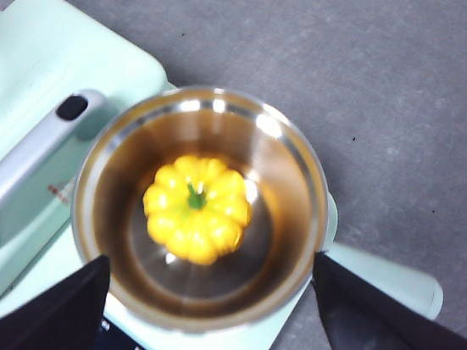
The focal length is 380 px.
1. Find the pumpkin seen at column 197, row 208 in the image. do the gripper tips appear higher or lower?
lower
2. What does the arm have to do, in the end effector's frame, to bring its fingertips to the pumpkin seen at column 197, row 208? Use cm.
left: 1.0 cm, down: 4.5 cm, forward: 13.3 cm
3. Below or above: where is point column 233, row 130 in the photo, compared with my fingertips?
above
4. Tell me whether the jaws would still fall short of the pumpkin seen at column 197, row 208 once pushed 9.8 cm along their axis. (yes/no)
yes
